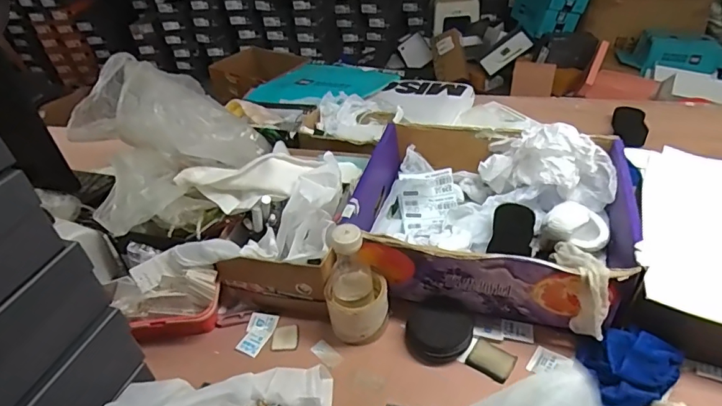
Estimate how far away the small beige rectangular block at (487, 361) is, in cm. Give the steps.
Endpoints: (471, 350), (511, 372)
Physical size ≈ 6.4 cm
Size in pixels = sqrt((511 - 471)^2 + (372 - 350)^2) = 46 px
Focal length ≈ 480 px
Distance = focal length * physical size / size in pixels = 480 * 6.4 / 46 = 66.8 cm
